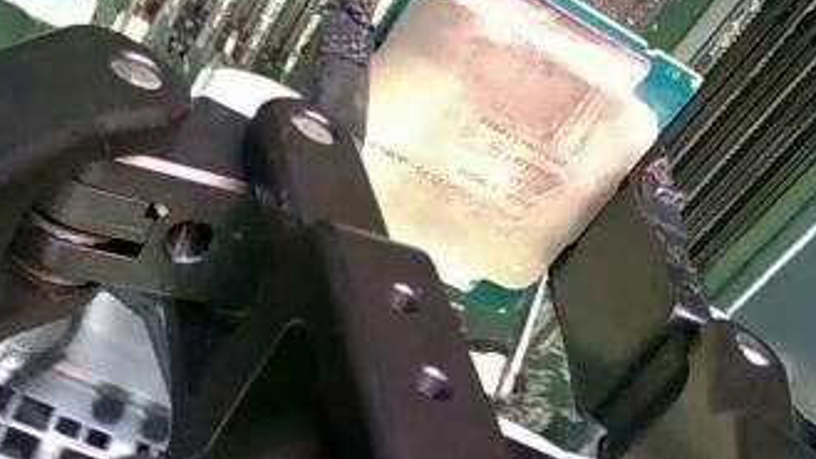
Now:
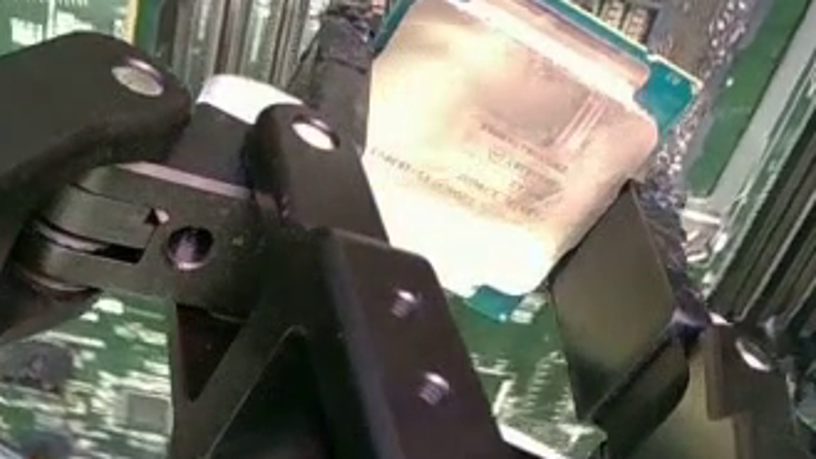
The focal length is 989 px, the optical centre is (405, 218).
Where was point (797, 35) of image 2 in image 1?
[715, 2]
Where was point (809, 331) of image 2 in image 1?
hidden
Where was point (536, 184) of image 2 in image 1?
moved
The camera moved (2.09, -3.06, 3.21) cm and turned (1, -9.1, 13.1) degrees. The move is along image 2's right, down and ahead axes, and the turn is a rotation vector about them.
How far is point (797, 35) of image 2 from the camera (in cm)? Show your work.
In image 1: (715, 2)
Lens distortion: small
Corrected for the turn = (715, 2) rotated by (-1, 9.1, -13.1) degrees = (835, -79)
Shift in y = -79 − 35 = -114 px
Pixels from centre = -79 − 218 = -297 px
Depth = (focal length × move down − pixels from centre × move ahead) ÷ shift = (989 × (-3.06) − (-297) × 3.21) ÷ (-114) = (-3026.34 − (-953.37)) ÷ (-114) = -2072.97 ÷ (-114) = 18.2 cm
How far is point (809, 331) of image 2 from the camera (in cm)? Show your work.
In image 1: hidden, so can't triangulate
Depth ≈ 21.3 cm
